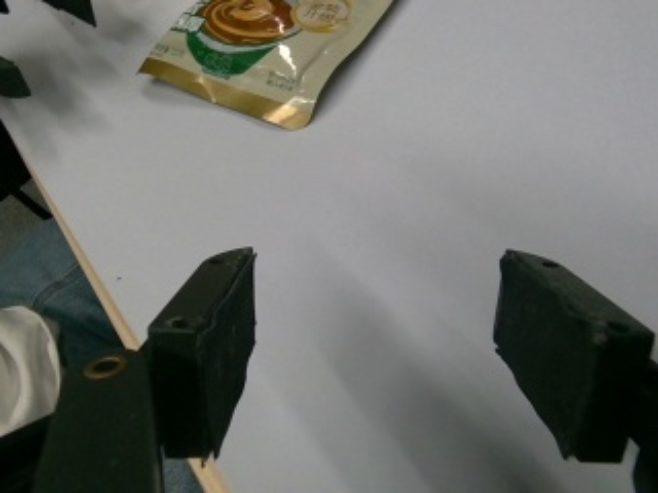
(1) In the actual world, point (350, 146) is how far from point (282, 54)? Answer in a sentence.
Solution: The real-world distance between point (350, 146) and point (282, 54) is approximately 6.3 cm.
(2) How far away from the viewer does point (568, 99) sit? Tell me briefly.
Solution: The scene depth at point (568, 99) is 15.8 cm.
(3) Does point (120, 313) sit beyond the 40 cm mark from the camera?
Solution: no
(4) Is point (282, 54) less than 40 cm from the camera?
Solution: yes
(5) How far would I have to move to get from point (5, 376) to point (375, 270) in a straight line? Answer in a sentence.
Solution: The segment joining point (5, 376) and point (375, 270) has a length of 28.7 cm.
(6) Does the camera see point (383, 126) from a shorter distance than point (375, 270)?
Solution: no
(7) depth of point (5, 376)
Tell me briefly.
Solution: Along the camera's viewing axis, point (5, 376) is 29.9 cm out.
